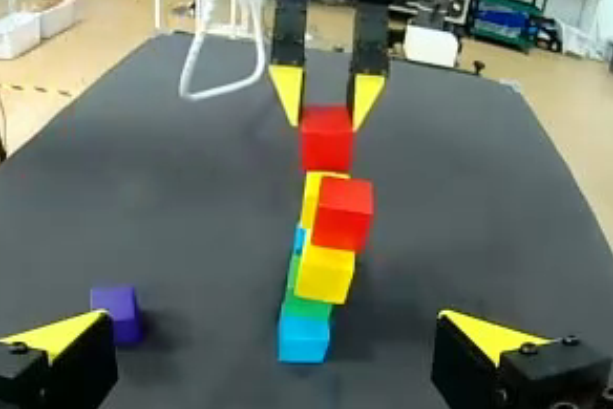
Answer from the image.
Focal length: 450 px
<question>To correct an aim that landed on the purple cube seen at x=106, y=298 when the yellow cube seen at x=326, y=273 was the target, which way in the image should it move, right or left?
(a) right
(b) left</question>
<answer>a</answer>
<question>If a vertical line is drawn on the image halfway between the red cube seen at x=345, y=210 and the purple cube seen at x=106, y=298, is the red cube seen at x=345, y=210 to its left or right?
(a) right
(b) left</question>
<answer>a</answer>
